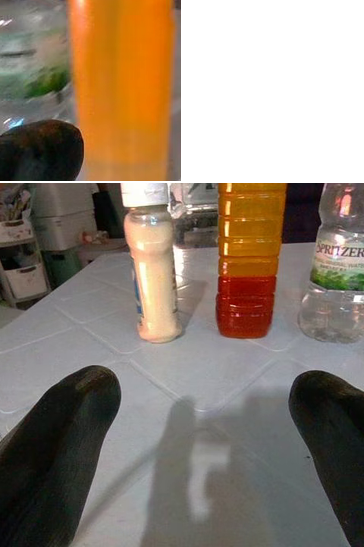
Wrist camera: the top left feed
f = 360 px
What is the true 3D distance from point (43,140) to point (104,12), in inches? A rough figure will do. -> approx. 3in
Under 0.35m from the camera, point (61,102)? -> yes
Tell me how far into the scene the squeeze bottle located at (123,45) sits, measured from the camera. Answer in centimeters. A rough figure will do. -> approx. 16cm
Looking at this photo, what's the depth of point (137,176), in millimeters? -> approx. 187mm
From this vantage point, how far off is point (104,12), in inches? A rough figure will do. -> approx. 6in
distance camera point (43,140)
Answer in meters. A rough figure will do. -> approx. 0.08m
